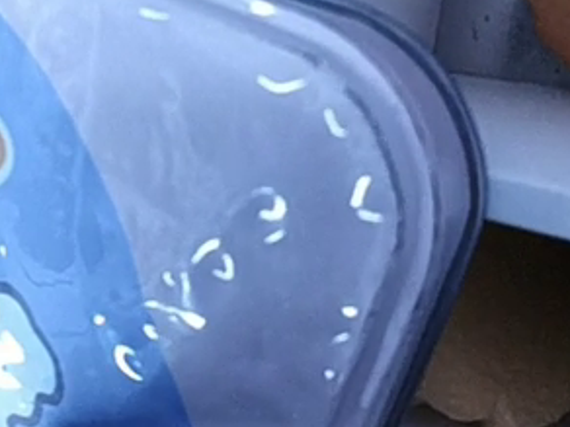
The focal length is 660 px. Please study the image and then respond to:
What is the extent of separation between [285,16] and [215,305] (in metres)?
0.031

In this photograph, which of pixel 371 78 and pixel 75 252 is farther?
pixel 75 252

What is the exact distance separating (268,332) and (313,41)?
1.16 inches

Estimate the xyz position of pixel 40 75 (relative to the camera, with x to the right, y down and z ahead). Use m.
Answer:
(-0.030, -0.016, 0.075)

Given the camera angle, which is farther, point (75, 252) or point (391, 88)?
point (75, 252)

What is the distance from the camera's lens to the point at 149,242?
7.2 cm

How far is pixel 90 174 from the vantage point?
74 mm

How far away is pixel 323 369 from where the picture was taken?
6.5 centimetres

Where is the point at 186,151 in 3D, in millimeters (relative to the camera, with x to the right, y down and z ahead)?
(-10, -6, 67)

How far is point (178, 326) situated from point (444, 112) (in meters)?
0.037

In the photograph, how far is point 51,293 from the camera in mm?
83

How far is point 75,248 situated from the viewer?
0.079 metres

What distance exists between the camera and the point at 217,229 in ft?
0.221

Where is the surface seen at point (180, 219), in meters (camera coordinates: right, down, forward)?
(-0.011, 0.001, 0.069)

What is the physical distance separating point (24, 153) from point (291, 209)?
3.9 cm

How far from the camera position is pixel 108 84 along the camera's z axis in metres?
0.070

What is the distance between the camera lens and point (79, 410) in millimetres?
86

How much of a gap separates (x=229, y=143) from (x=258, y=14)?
0.013 metres

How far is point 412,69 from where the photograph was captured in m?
0.060
